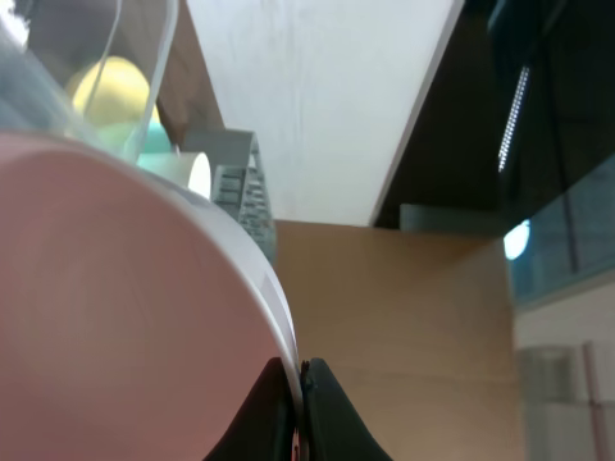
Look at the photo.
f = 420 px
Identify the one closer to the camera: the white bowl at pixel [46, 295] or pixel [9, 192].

Going with pixel [9, 192].

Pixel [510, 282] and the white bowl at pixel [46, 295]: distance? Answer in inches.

About 49.9 in apart.

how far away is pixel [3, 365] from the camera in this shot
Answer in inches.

The depth is 4.9 in.

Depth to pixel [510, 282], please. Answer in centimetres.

I'd estimate 120.0 cm.

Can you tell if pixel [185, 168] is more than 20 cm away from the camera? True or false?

True.

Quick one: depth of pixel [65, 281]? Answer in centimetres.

Estimated at 12.4 cm.

